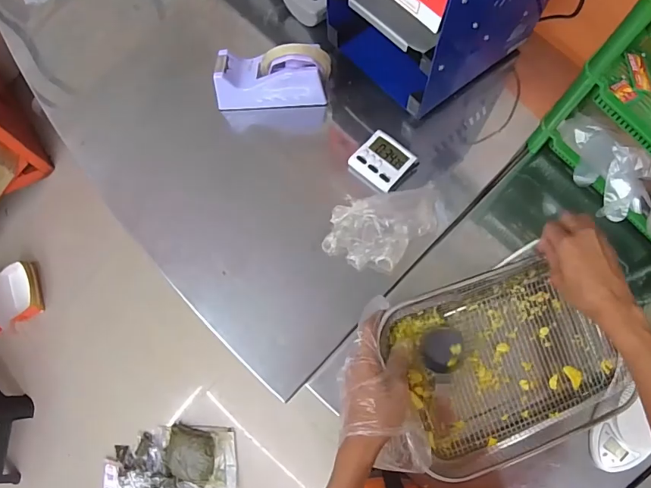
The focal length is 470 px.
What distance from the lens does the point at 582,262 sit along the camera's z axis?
42.0cm

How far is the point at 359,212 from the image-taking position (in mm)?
579

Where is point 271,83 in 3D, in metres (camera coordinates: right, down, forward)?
(-0.083, -0.220, 0.623)

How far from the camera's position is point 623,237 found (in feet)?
1.991

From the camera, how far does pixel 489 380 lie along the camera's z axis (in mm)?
523

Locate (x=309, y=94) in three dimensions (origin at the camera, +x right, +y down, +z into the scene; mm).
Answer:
(-30, -209, 637)

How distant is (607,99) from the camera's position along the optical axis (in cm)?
44.4

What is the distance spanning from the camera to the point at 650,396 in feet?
1.134

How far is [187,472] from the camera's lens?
4.234ft

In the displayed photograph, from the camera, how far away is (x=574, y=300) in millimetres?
425

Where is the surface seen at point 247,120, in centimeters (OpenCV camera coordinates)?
(-12.9, -19.2, 71.6)

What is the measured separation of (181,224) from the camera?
65.2cm
